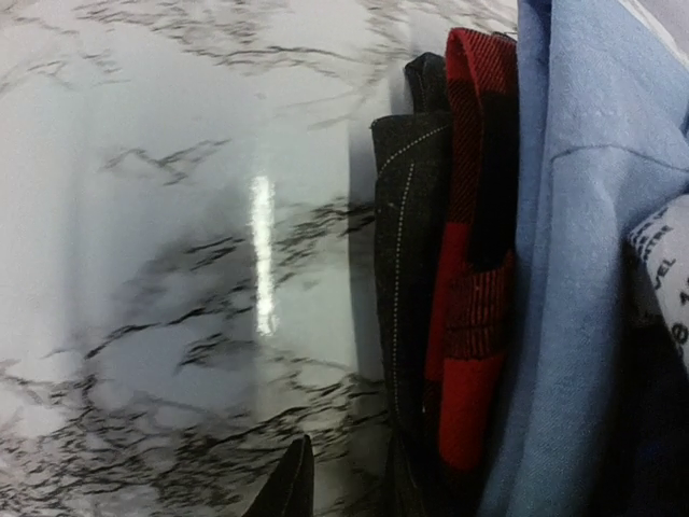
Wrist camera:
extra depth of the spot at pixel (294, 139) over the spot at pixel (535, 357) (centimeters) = 4.1
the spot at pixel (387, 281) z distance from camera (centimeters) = 8.4
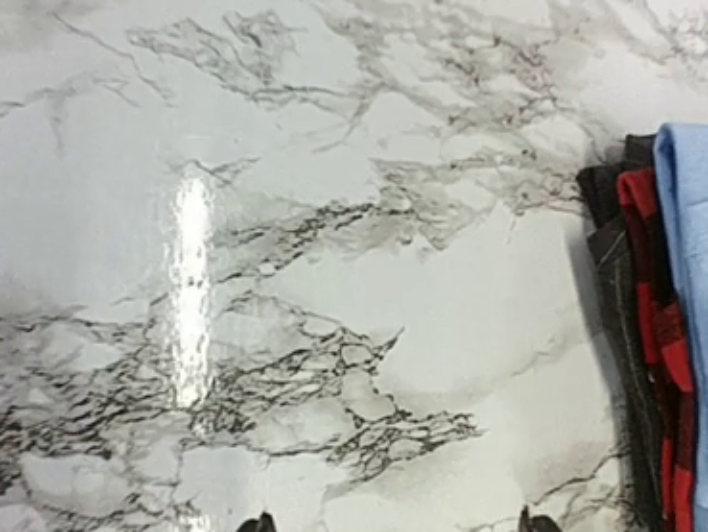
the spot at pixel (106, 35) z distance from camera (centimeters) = 23.5
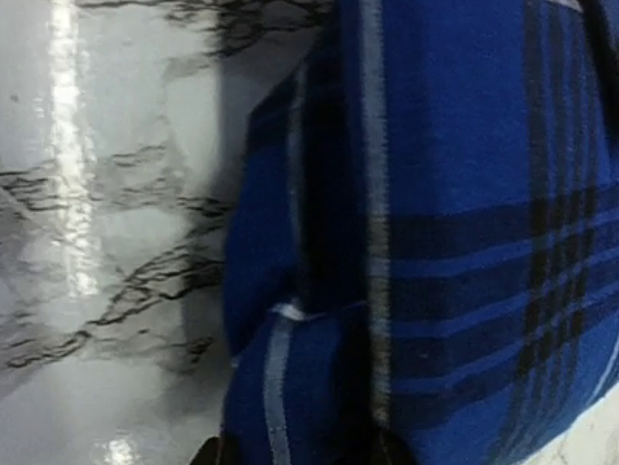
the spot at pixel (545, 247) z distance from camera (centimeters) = 10.3
